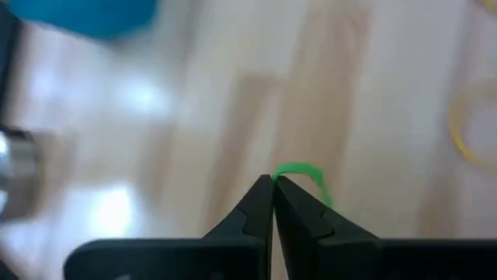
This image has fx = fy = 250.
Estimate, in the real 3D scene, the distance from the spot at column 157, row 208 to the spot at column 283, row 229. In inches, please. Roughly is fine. 6 inches
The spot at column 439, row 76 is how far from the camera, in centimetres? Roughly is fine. 13 centimetres
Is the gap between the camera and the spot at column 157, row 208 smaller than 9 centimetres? No
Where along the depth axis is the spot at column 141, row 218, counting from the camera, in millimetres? 223 millimetres
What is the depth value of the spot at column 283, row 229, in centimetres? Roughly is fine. 9 centimetres
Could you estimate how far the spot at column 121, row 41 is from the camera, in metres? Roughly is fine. 0.26 metres
